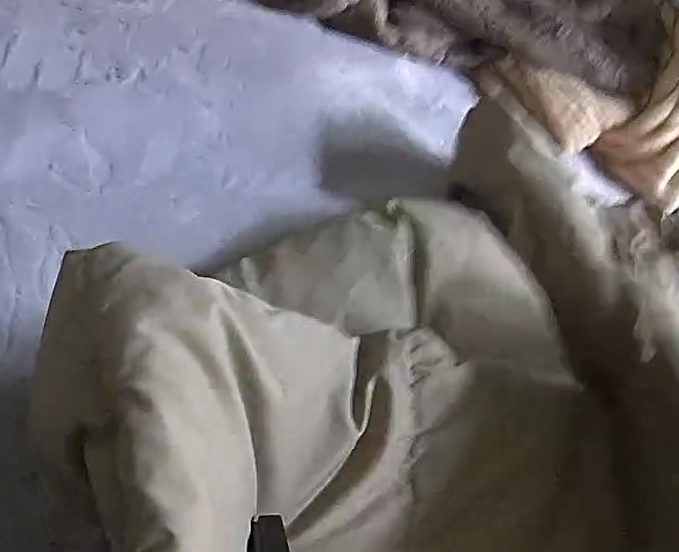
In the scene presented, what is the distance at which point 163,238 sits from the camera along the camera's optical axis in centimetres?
19.1

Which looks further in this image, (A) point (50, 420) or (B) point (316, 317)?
(B) point (316, 317)

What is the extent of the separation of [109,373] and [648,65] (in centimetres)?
54.9

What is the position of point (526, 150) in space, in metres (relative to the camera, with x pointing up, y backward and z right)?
(0.058, -0.246, 0.084)

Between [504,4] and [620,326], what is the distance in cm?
29.5

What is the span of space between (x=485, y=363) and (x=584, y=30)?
379 mm

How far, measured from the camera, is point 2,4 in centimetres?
22.7

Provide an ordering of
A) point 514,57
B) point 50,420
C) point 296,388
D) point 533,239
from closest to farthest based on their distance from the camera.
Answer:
point 50,420
point 296,388
point 533,239
point 514,57

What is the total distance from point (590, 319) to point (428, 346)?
0.090 meters

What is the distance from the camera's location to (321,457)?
0.135 meters

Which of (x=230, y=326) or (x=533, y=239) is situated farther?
(x=533, y=239)

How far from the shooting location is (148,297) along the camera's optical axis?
0.112 m

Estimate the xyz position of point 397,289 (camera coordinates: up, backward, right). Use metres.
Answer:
(-0.004, -0.181, 0.018)

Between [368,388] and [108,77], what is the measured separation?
0.173 metres

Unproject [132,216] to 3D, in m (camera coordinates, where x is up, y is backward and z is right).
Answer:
(0.022, -0.189, -0.070)

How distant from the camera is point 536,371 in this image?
0.198 meters

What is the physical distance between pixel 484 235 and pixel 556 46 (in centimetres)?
28.9

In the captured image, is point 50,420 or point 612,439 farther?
point 612,439

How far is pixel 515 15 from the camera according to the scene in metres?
0.406

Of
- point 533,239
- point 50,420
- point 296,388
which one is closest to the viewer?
point 50,420

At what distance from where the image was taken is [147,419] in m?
0.091

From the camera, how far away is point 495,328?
194mm

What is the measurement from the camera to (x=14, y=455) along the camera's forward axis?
4.89 inches
